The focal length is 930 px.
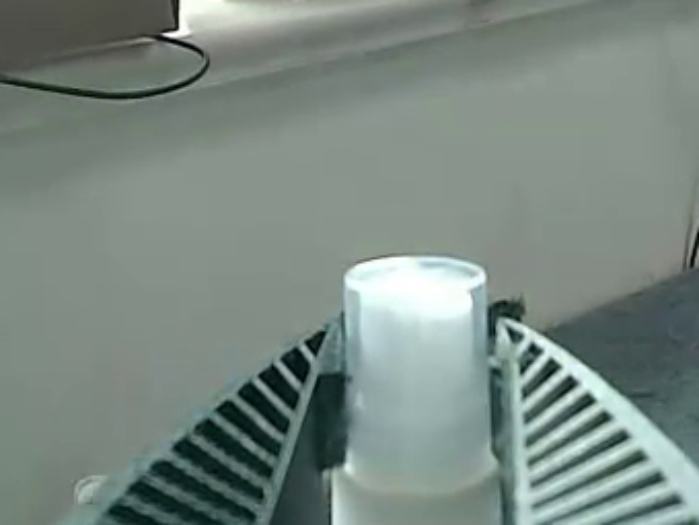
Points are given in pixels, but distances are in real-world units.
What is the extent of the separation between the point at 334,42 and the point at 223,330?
17.5 cm

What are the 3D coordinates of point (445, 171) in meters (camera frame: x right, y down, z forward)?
(0.061, -0.057, 0.585)

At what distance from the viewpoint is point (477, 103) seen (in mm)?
579

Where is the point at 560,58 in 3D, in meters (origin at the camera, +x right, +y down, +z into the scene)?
(0.139, -0.134, 0.602)

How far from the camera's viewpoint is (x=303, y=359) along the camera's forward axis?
0.438 feet

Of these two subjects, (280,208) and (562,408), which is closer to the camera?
(562,408)

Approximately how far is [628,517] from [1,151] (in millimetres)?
403

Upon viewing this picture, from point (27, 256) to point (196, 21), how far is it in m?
0.14

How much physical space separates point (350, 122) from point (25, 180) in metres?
0.18

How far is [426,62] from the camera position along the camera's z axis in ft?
1.80

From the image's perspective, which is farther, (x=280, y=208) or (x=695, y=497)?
(x=280, y=208)

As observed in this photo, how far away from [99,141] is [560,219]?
337mm

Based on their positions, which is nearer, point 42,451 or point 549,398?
point 549,398

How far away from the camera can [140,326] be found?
509 millimetres

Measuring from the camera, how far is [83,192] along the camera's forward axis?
467 mm

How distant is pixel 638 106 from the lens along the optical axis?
2.152 ft

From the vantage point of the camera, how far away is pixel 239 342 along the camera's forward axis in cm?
54.5

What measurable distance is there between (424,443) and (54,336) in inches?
15.34

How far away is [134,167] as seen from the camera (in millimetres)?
477

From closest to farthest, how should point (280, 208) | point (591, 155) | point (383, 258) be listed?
1. point (280, 208)
2. point (383, 258)
3. point (591, 155)

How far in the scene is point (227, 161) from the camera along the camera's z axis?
1.650 ft

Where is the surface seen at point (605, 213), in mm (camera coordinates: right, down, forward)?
(189, -36, 678)

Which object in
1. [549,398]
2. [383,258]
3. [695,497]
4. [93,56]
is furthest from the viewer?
[383,258]
